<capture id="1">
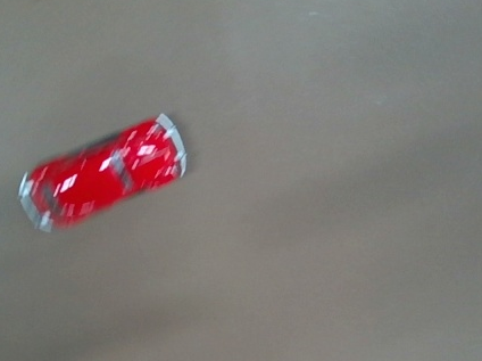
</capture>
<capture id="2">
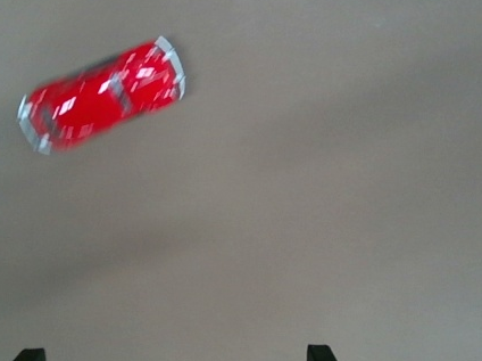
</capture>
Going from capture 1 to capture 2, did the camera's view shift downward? Yes.
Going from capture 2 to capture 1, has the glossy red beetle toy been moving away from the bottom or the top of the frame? The top.
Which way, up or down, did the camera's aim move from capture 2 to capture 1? Up.
